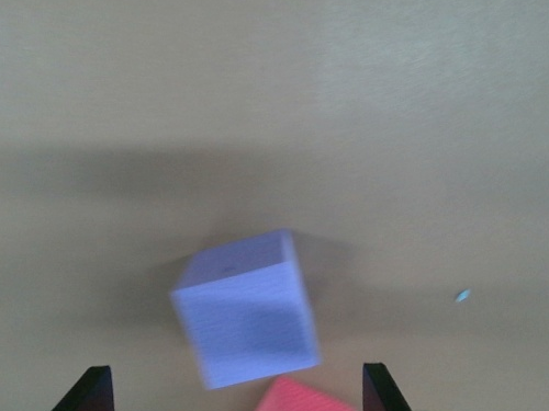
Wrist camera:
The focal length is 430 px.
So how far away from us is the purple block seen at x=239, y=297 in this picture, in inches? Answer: 8.2
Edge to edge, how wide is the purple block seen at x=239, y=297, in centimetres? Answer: 6.4
